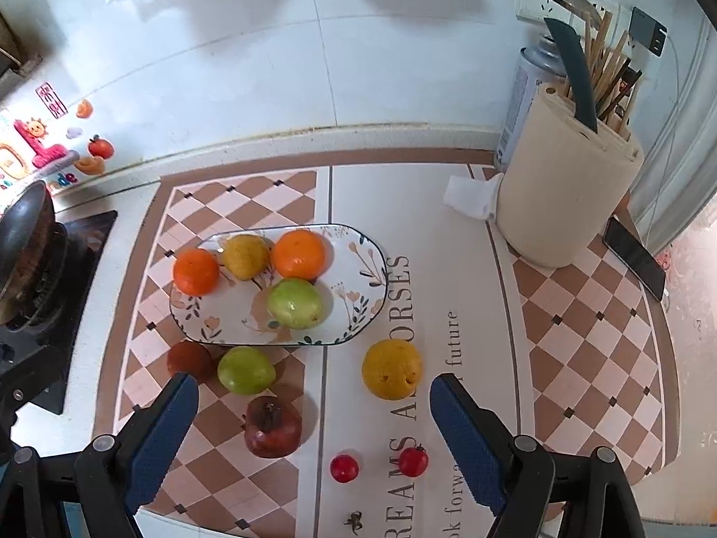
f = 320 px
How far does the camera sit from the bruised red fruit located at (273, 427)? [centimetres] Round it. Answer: 28 centimetres
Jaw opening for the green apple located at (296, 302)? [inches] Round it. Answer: 2 inches
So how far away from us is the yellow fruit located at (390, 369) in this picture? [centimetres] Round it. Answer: 29 centimetres
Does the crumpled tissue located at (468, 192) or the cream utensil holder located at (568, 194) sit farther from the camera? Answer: the crumpled tissue
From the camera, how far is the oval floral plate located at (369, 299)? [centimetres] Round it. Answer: 37 centimetres
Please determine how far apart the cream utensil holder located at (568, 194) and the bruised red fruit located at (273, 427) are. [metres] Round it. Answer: 0.39 metres
